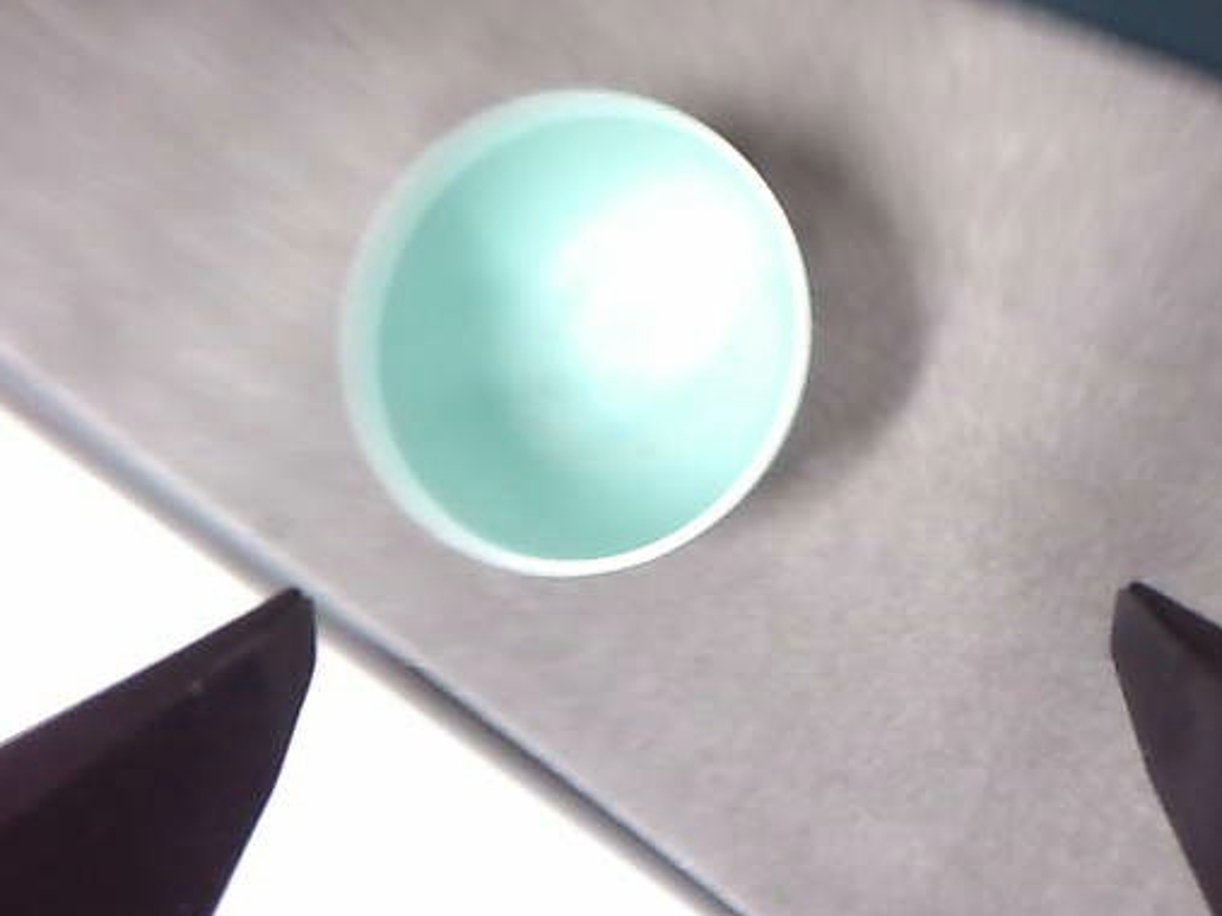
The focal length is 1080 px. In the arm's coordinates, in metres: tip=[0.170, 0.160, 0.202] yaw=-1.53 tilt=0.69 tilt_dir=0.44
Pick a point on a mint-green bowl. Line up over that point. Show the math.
Mint-green bowl: at (579, 329)
Going straight down, the gripper lands at: (919, 634)
Gap right in the picture ≈ -0.096 m
Gap up in the picture ≈ 0.089 m
Picture right, in the arm's axes = (cos(yaw), sin(yaw)) = (cos(-1.53), sin(-1.53)) = (0.041, -0.999)
Picture up, in the arm's axes = (-sin(yaw), cos(yaw)) = (0.999, 0.041)
Move = gap right · picture right + gap up · picture up = -0.096 · (0.041, -0.999) + 0.089 · (0.999, 0.041) = (0.085, 0.100) m
New position = tip + move = (0.170, 0.160) + (0.085, 0.100) = (0.255, 0.260) m
Distance to move = √(0.085² + 0.100²) = 0.131 m
Lined up already (within 0.02 m)? 0.131 ≥ 0.02, so no
